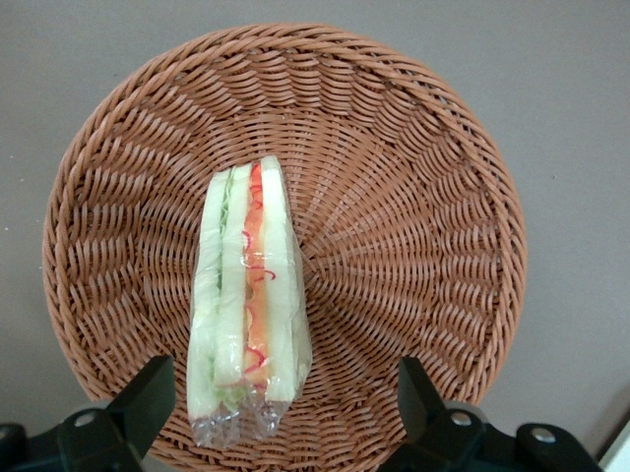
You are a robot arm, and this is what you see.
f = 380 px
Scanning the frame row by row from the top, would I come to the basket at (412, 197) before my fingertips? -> Yep.
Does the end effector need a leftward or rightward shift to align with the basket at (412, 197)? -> Right.
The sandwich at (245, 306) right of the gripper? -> Nope.
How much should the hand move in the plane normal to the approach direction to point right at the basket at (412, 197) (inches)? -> Right 3.1 in, then up 2.6 in.
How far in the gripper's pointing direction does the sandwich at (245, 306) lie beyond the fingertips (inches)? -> 1.0 in.
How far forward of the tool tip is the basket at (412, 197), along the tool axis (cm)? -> 11.3 cm.
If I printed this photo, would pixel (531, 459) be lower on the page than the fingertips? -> Yep.
